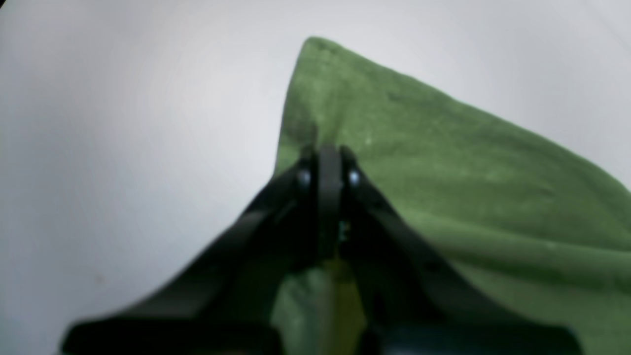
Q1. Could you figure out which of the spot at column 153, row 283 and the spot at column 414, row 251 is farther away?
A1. the spot at column 153, row 283

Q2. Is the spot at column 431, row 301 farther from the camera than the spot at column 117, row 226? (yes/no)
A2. no

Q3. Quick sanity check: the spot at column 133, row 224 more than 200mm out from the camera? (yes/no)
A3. no

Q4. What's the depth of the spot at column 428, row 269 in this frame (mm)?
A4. about 62mm

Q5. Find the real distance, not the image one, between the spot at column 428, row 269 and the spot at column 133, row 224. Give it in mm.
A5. about 111mm

